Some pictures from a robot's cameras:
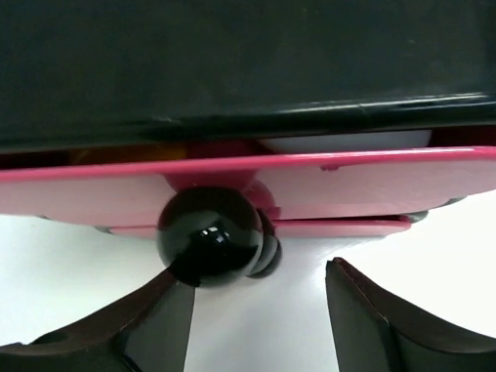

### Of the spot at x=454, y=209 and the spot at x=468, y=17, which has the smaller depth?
the spot at x=468, y=17

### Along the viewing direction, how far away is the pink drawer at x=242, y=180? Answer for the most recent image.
0.102 m

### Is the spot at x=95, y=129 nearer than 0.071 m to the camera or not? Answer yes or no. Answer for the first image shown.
no

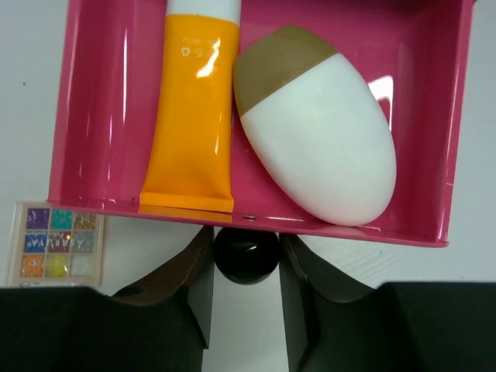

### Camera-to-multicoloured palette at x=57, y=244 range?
0.249 m

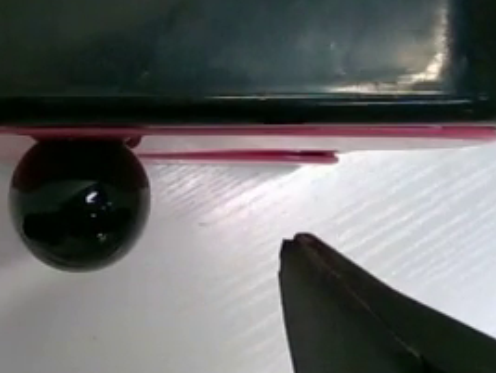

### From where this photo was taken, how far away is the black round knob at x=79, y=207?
0.146 m

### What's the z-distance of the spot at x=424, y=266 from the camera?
0.328 m

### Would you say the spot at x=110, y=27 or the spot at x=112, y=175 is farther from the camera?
the spot at x=112, y=175

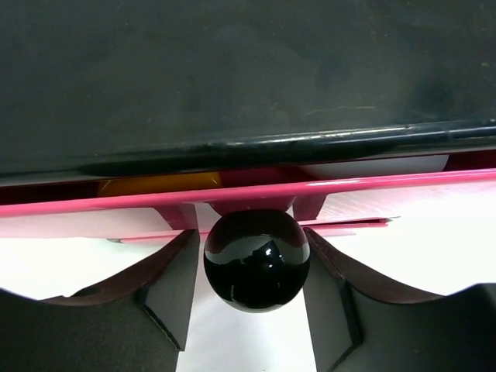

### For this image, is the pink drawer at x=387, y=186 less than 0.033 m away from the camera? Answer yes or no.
no

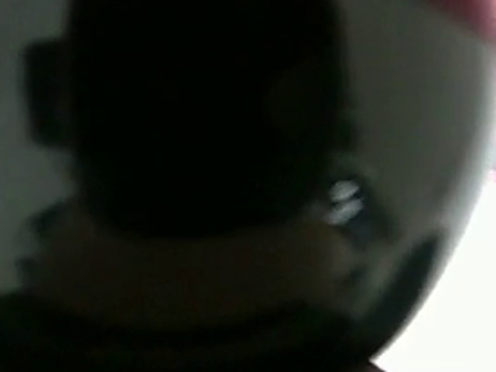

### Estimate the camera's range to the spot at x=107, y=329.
0.058 m

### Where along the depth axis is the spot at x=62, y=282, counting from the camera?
0.056 m

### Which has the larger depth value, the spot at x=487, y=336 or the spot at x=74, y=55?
the spot at x=487, y=336

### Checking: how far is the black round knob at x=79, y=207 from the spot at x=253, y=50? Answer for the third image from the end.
0.048 m

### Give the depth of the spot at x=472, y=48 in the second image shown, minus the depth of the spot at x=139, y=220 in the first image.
0.145 m

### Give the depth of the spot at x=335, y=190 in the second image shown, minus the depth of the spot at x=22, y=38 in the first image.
0.040 m

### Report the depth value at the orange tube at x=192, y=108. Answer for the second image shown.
0.146 m

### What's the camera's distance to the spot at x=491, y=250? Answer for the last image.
0.197 m

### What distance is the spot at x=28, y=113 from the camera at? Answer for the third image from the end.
0.124 m

